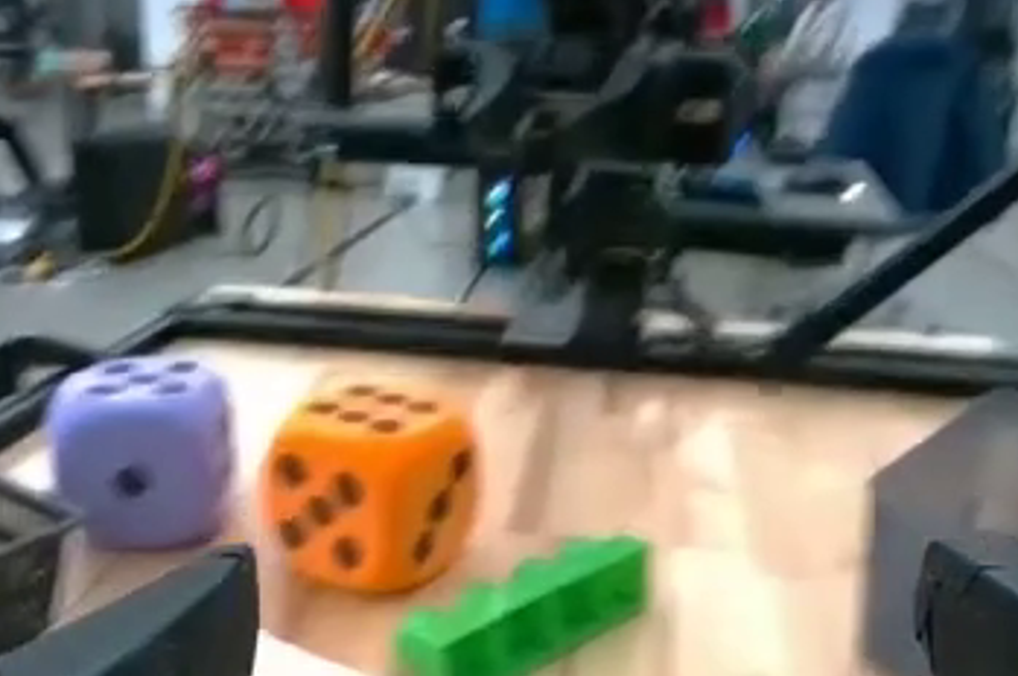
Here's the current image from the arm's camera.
Given the location of the green block @ [479, 642], what camera-frame translation (left/right, up/down, forward/back) would bring the orange block @ [368, 485] to it? I need it in mm.
51 mm to the right / 58 mm down / 49 mm back

Is the green block @ [479, 642] less than 70 mm wide from edge to edge? Reply YES or NO.
YES

Is the orange block @ [368, 485] wider than what fits between fingers that open to 50 mm? Reply YES or NO.
YES

